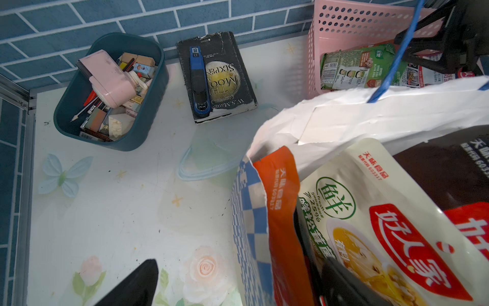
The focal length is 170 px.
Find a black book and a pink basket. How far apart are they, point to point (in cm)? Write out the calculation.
Black book: at (233, 99), depth ≈ 39.1 cm
Pink basket: at (349, 24), depth ≈ 42.9 cm
Offset across the image ≈ 34.5 cm
Depth offset = 42.9 - 39.1 = 3.8 cm
Distance = √(offset across the image² + depth offset²) = √(34.5² + 3.8²) = 34.7 cm
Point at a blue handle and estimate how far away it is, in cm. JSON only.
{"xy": [382, 88], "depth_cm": 10.6}
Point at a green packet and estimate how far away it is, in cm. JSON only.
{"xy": [355, 68], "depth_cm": 37.4}
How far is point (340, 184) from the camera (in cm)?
15.7
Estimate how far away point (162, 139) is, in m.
0.38
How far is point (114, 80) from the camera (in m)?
0.33
